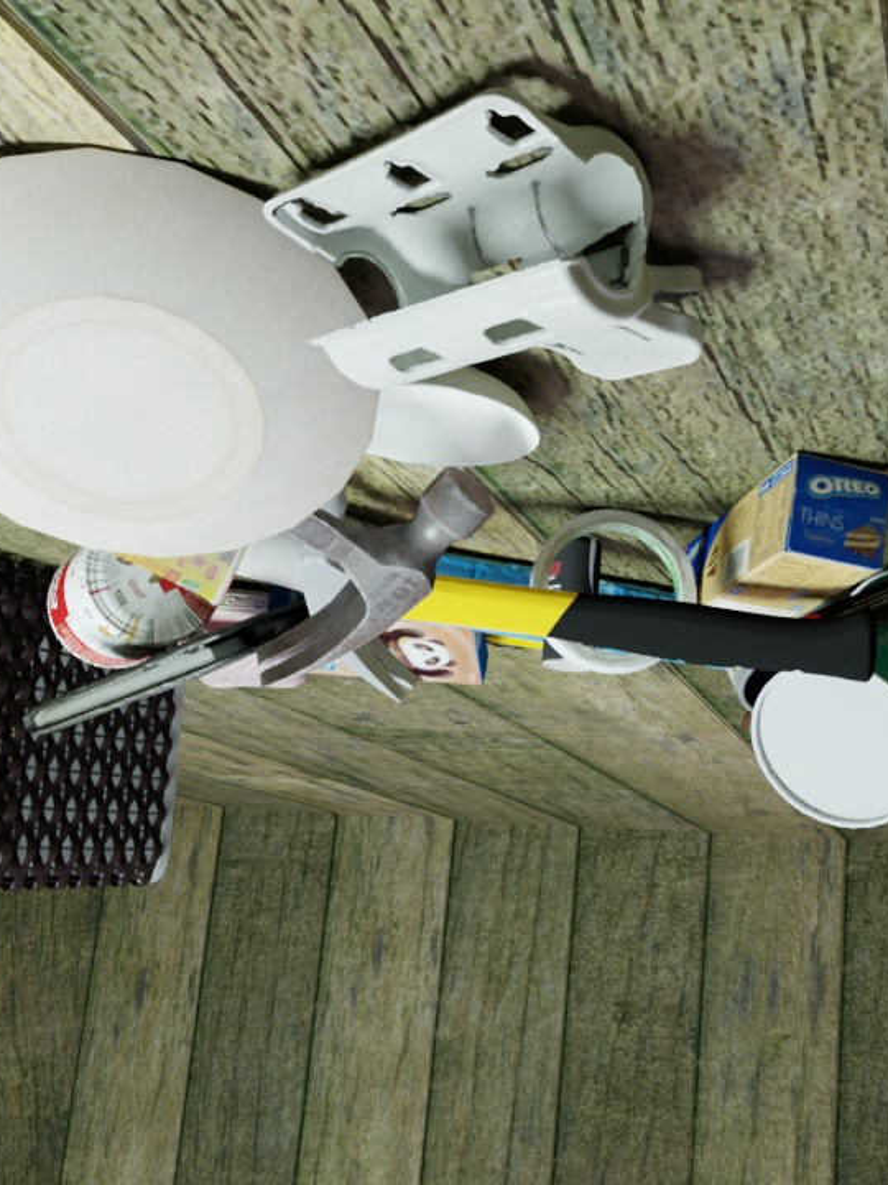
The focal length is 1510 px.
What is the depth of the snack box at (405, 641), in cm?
110.8
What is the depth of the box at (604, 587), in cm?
103.7
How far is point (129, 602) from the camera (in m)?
0.929
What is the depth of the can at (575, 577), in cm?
91.9
